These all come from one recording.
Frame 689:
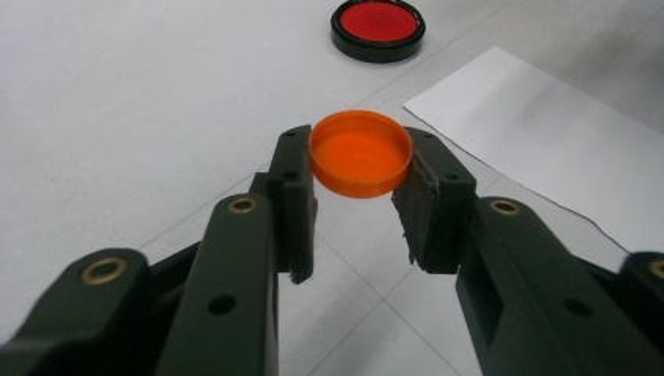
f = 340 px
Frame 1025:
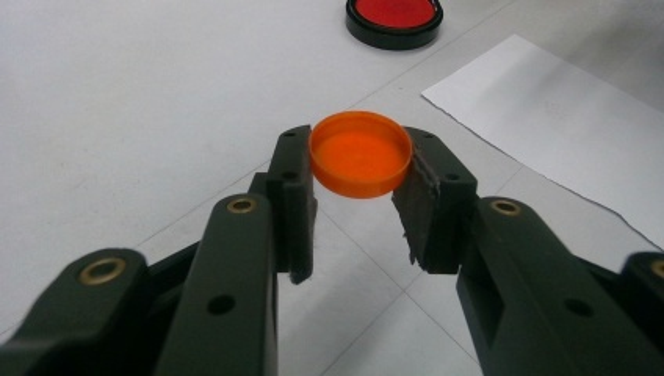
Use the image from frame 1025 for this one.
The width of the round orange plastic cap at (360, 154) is 0.026 meters.
